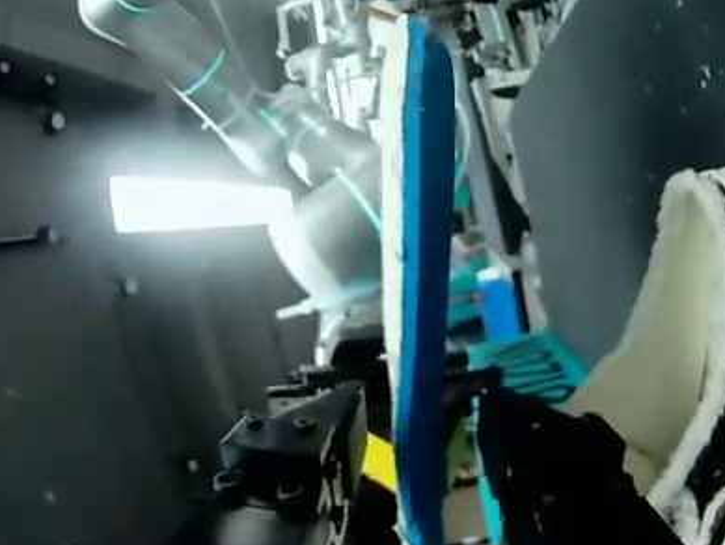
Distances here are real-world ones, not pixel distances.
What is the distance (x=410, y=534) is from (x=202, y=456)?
11.152ft

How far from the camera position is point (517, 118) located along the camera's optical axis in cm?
56.9

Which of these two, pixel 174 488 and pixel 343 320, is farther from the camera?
pixel 174 488

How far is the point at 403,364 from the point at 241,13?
5056mm

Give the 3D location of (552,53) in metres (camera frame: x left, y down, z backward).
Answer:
(-0.184, -0.220, -0.317)

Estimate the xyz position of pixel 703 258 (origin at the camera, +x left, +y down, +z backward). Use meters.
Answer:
(-0.122, -0.003, -0.103)

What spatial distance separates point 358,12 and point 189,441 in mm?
3112

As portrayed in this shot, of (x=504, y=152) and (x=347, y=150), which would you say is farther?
(x=504, y=152)

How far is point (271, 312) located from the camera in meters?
4.29

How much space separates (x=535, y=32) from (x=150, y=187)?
2.60 metres

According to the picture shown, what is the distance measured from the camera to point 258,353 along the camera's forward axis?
3951mm

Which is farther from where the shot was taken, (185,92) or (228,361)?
(228,361)

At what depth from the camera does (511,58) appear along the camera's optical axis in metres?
2.71

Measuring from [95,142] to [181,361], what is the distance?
172.2 centimetres

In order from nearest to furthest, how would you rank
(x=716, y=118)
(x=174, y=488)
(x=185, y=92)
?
(x=716, y=118) < (x=185, y=92) < (x=174, y=488)

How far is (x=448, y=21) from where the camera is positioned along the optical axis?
3281 mm

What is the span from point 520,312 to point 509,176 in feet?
1.66

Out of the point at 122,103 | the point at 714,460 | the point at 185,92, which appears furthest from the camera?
the point at 122,103

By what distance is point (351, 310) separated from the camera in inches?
13.29

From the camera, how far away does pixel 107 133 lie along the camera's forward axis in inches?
83.96

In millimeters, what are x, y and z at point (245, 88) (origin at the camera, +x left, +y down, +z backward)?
(207, -301, -591)

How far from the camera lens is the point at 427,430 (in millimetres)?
83

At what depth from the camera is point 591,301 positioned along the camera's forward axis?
1.261ft
